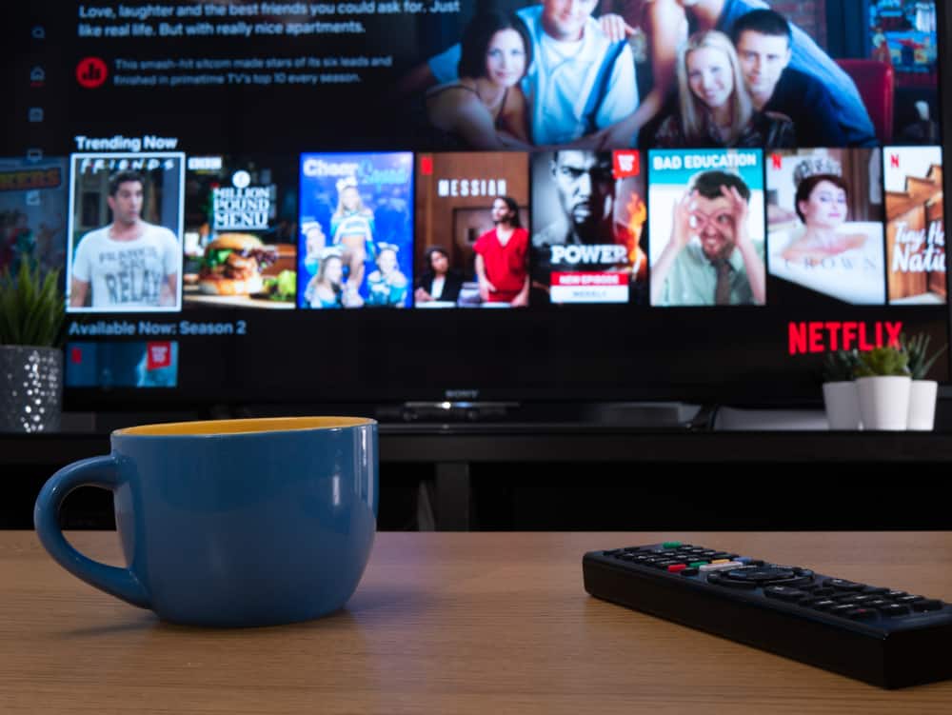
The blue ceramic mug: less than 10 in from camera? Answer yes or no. no
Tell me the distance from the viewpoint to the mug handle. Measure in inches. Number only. 22.8
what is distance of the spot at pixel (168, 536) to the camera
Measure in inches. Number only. 22.6
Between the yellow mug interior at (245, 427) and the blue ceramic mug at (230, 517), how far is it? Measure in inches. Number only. 2.0
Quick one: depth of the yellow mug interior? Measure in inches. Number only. 23.9
